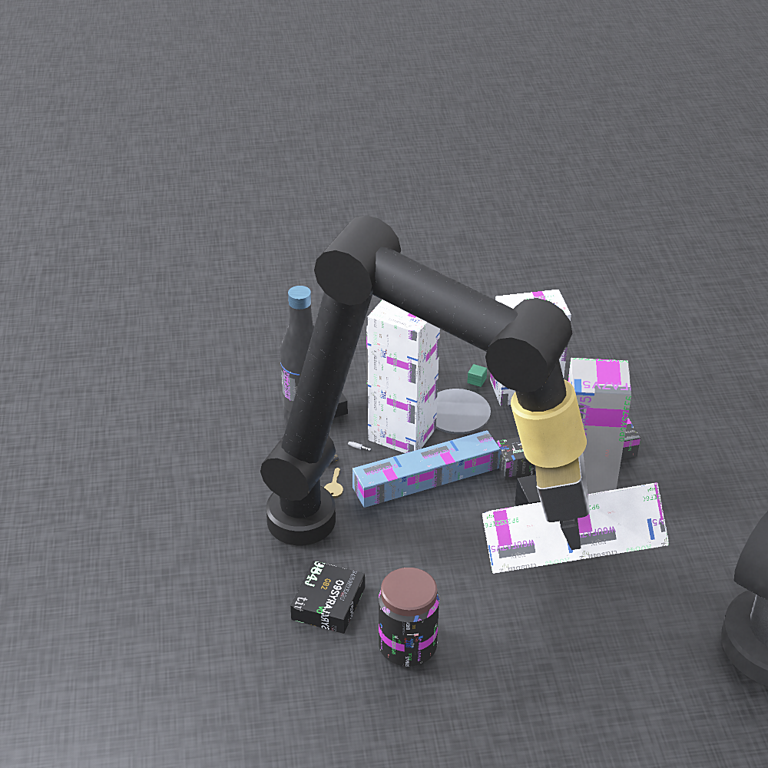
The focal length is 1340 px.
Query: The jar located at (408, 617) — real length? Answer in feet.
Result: Along its longest axis, the jar located at (408, 617) measures 0.4 ft.
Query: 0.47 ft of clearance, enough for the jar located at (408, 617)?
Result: yep
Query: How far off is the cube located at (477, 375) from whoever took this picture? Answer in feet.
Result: The camera sees the cube located at (477, 375) at a depth of 6.5 ft.
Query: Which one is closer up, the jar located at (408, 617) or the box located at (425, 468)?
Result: Between the jar located at (408, 617) and the box located at (425, 468), the one more in the foreground is the jar.
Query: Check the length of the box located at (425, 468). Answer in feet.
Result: The true length of the box located at (425, 468), not its pixel size, is 0.7 ft.
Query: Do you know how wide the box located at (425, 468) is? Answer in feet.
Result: In reality, the box located at (425, 468) is 0.2 ft wide.
